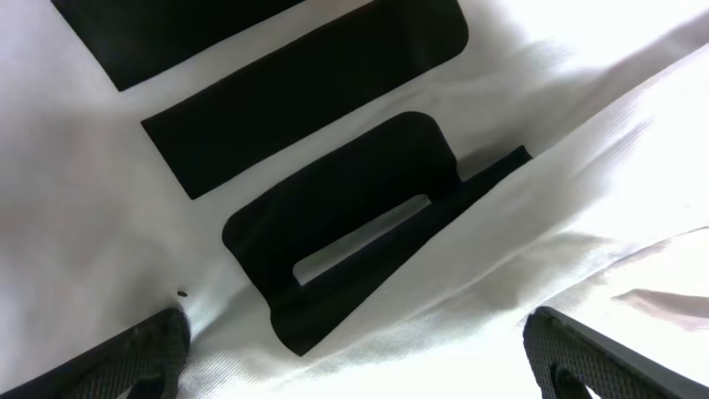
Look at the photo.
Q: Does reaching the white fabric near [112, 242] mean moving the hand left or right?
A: That's left.
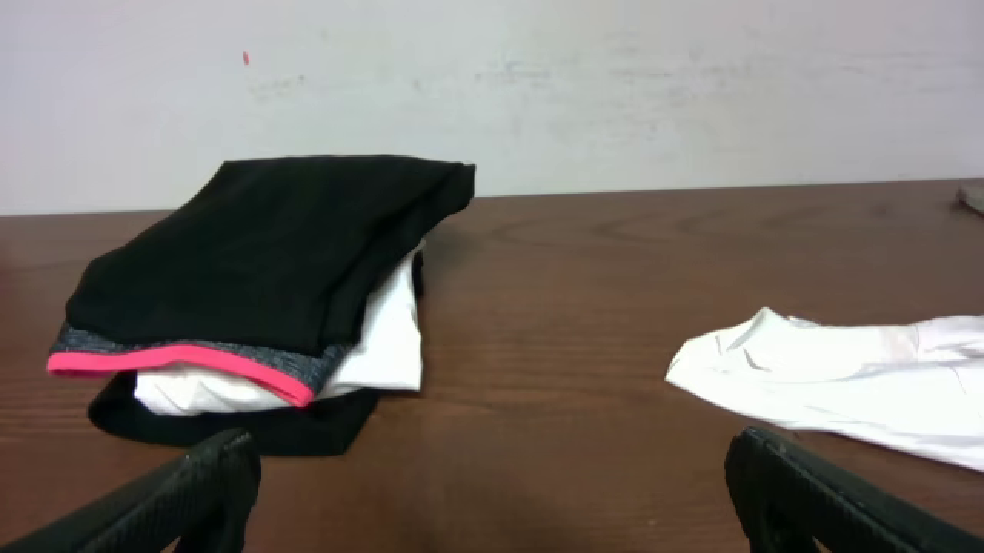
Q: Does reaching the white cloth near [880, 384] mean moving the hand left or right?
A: That's right.
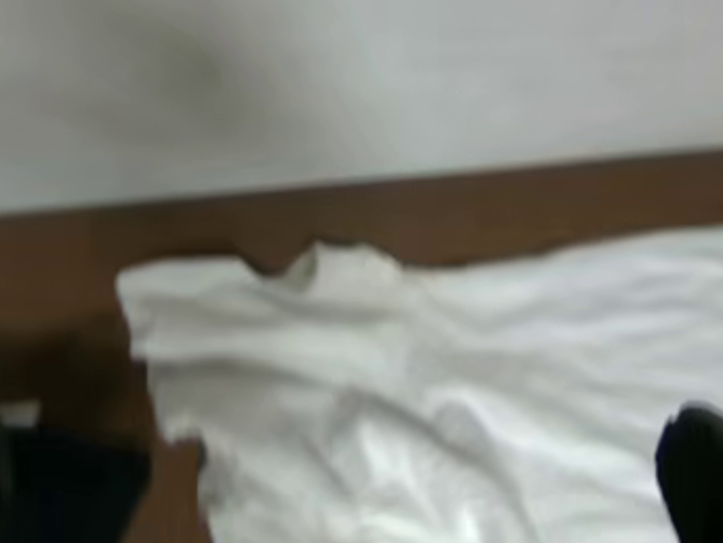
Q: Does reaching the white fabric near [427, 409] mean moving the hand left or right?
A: That's right.
